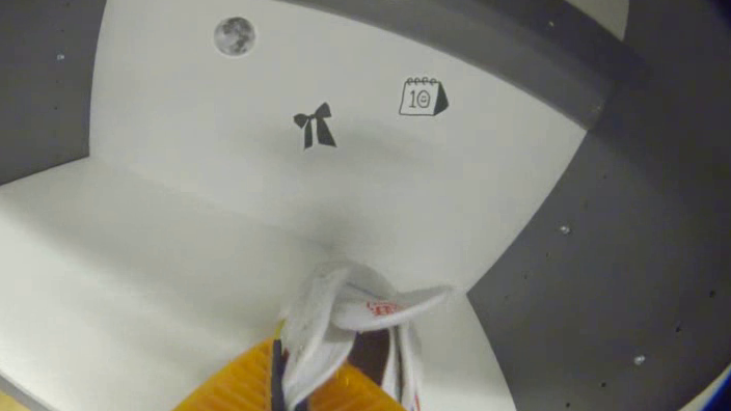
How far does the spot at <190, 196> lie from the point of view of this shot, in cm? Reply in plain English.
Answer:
The camera sees the spot at <190, 196> at a depth of 32.5 cm.
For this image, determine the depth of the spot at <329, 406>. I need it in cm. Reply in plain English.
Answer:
The z-distance from the camera to the spot at <329, 406> is 9.4 cm.
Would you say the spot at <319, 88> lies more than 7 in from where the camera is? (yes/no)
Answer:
yes
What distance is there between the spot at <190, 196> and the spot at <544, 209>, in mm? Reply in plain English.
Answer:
A straight line from the spot at <190, 196> to the spot at <544, 209> would be 371 mm long.
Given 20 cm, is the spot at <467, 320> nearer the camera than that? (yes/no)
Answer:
no
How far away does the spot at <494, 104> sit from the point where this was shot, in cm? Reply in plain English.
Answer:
The spot at <494, 104> lies at roughly 26.7 cm from the camera.
